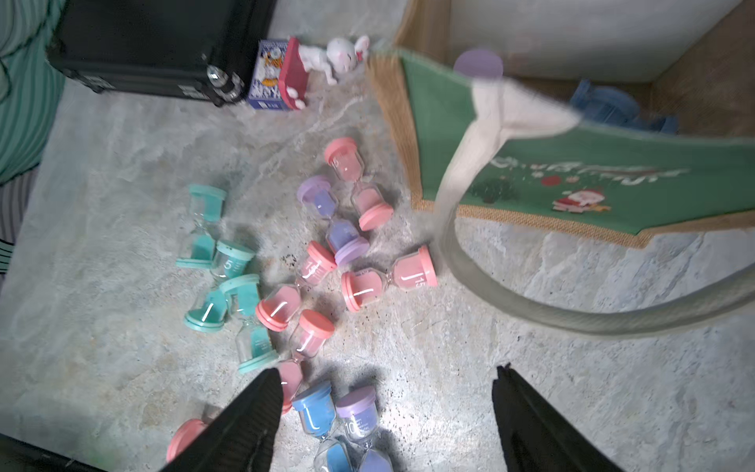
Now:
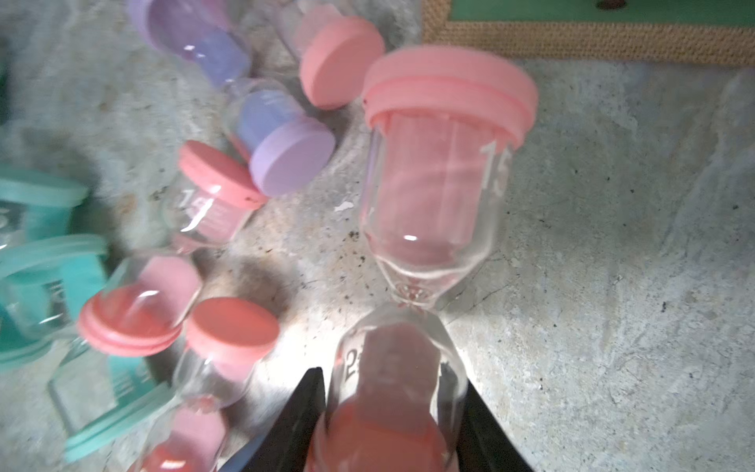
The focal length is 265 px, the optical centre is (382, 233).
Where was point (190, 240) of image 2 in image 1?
[303, 282]
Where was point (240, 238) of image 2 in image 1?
[320, 283]
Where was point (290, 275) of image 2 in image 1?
[340, 303]
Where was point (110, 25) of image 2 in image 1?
[276, 182]
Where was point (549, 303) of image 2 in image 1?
[463, 331]
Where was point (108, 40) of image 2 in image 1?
[274, 188]
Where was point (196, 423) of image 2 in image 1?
[290, 369]
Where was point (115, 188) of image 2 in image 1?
[265, 252]
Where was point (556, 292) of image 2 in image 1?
[467, 325]
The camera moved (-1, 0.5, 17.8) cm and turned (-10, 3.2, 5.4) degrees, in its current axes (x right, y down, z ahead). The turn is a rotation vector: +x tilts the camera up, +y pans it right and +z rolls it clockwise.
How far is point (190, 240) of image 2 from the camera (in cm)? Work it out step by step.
Same point in image 1: (303, 282)
Lens distortion: small
Without the rotation = (303, 282) rotated by (10, -3.2, -5.4) degrees = (291, 244)
Parallax in x = 291 − 190 = 101 px
Pixels from centre = 291 − 382 = -91 px
Depth = (focal length × move right − pixels from centre × move ahead) / parallax = (265 × (-1) − (-91) × 17.8) / 101 = (-265 − (-1619.8)) / 101 = 1354.8 / 101 = 13.4 cm
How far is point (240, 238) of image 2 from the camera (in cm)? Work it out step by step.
Same point in image 1: (320, 283)
Lens distortion: small
Without the rotation = (320, 283) rotated by (10, -3.2, -5.4) degrees = (308, 243)
Parallax in x = 308 − 240 = 68 px
Pixels from centre = 308 − 382 = -74 px
Depth = (focal length × move right − pixels from centre × move ahead) / parallax = (265 × (-1) − (-74) × 17.8) / 68 = (-265 − (-1317.2)) / 68 = 1052.2 / 68 = 15.5 cm
